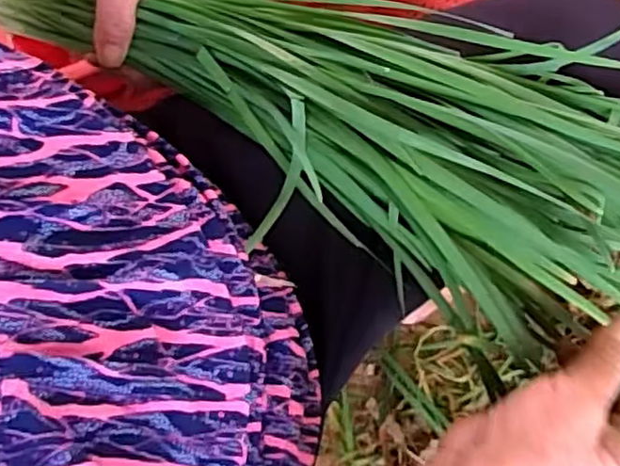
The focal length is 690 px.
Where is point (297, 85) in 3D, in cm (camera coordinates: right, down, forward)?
(-0.5, -8.5, 38.5)

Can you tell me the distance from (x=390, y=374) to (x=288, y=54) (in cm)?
48.2

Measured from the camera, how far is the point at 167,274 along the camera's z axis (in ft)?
0.980

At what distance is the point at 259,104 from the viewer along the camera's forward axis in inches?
16.26

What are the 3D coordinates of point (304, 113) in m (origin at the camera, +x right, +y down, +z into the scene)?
(-0.002, -0.069, 0.386)

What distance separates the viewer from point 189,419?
301 mm

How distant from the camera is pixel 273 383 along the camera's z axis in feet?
1.213

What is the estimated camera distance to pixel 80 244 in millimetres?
275

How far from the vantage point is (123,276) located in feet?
0.915

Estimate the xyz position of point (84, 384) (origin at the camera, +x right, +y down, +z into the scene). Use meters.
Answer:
(-0.075, 0.050, 0.258)

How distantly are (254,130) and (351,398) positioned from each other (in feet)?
1.481

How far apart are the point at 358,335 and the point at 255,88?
16.6 centimetres

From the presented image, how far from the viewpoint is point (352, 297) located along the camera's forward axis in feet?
1.403

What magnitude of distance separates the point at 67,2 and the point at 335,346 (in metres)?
0.288

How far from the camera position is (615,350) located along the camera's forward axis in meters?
0.326

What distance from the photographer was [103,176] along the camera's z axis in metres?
0.301
